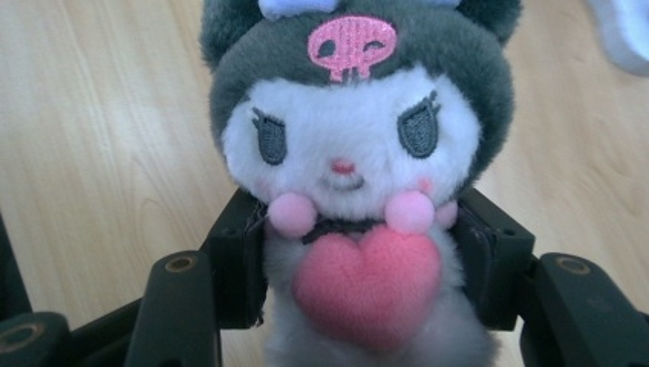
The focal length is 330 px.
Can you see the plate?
nope

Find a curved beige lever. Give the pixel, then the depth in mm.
curved beige lever not found

Is it the case that the spot at (466, 97) lies farther from the camera than the spot at (573, 138)?
nope

Say the depth of the plush toy @ (355, 199). Report lengths in mm.
approx. 72 mm

Find the pink heart. Give the pixel, then the depth in mm.
(368, 288), 65 mm

